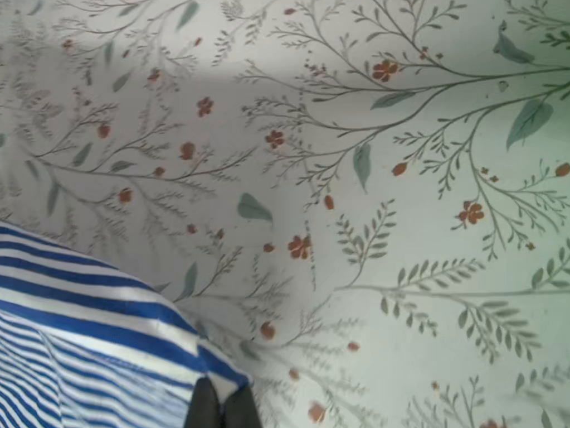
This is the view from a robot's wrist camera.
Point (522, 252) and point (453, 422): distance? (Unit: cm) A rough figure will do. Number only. 10
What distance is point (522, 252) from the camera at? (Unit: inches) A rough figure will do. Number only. 9
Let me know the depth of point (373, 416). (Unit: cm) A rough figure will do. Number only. 25
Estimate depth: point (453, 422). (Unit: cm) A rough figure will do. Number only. 24
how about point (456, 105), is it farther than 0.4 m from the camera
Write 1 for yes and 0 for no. 0
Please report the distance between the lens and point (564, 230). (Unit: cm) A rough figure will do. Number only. 24
